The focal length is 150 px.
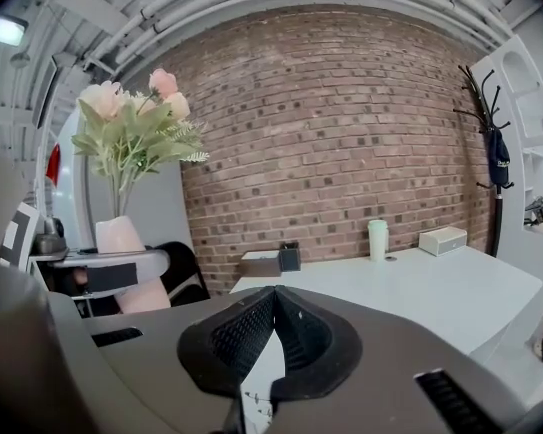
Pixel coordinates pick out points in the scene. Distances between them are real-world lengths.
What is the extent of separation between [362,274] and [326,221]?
0.297 metres

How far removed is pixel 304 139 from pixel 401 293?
2.496 feet

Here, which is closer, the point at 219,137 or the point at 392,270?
the point at 392,270

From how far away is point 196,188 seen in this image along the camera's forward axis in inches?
32.30

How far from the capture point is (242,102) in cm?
70.2

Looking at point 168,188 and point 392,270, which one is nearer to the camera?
point 392,270

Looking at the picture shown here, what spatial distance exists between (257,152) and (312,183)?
0.319 metres

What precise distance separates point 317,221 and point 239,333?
0.712 metres

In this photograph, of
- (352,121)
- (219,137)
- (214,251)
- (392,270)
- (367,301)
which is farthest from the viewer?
(214,251)

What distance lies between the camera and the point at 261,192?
760mm

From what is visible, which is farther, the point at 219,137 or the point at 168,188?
the point at 219,137

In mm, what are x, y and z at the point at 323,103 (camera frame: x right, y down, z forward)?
(265, -578, 636)

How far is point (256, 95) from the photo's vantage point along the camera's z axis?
0.684m

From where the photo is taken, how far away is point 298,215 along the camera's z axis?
74.6cm

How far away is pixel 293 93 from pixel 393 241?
95.0cm

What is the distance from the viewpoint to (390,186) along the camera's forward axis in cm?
64.4

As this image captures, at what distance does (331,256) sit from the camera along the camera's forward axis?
747mm

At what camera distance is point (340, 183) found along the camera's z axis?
68.8 centimetres

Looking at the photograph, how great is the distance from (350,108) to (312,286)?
0.866 m

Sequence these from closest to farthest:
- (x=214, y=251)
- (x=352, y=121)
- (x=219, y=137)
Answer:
(x=352, y=121) < (x=219, y=137) < (x=214, y=251)

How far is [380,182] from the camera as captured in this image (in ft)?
2.135

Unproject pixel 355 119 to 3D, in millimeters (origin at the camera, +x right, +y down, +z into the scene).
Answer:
(424, -491, 623)

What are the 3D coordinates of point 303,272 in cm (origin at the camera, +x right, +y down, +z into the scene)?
(15.0, 26.2, 68.2)
